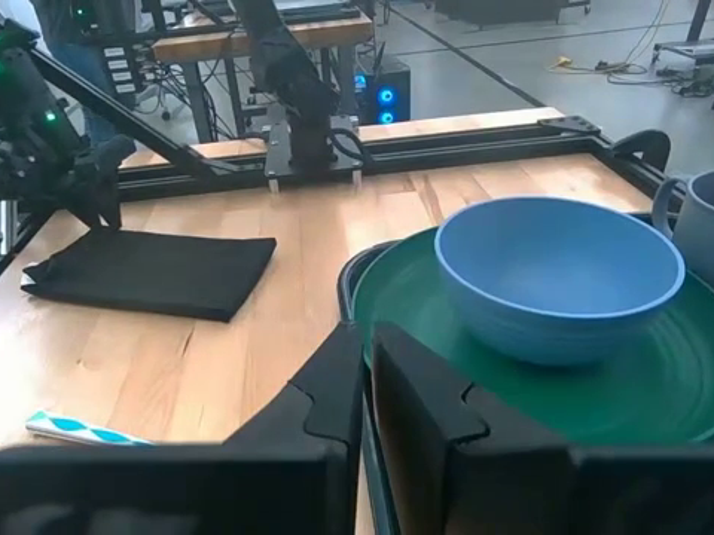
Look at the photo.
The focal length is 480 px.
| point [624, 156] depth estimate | 0.59 m. |
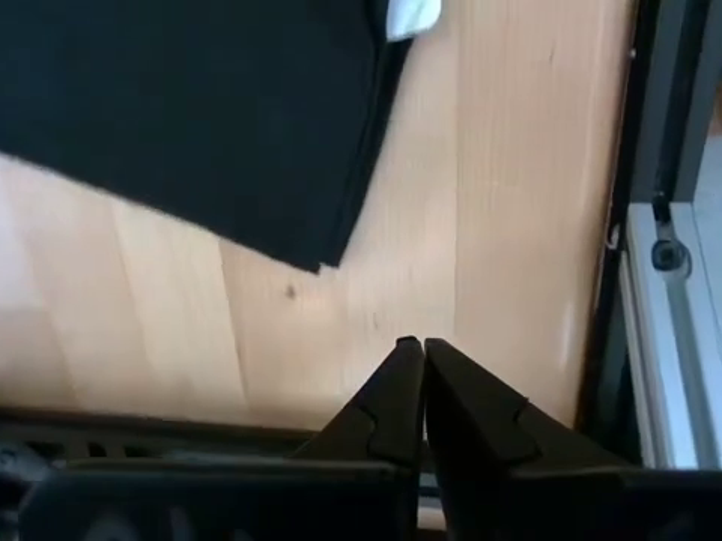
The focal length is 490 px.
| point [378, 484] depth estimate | 0.03 m. |
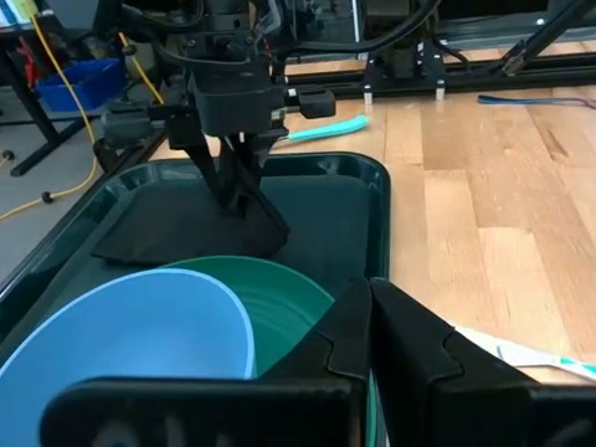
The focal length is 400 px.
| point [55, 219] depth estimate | 2.05 m. |
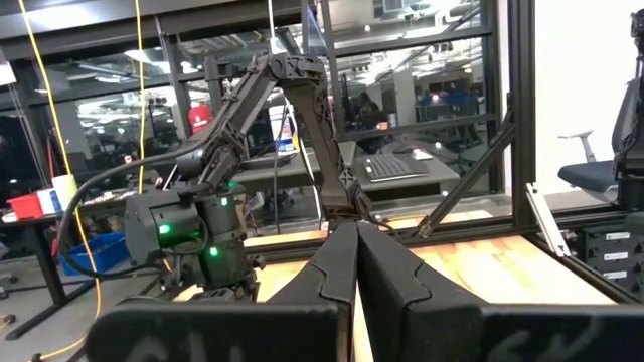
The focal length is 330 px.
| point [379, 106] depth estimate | 3.33 m. |
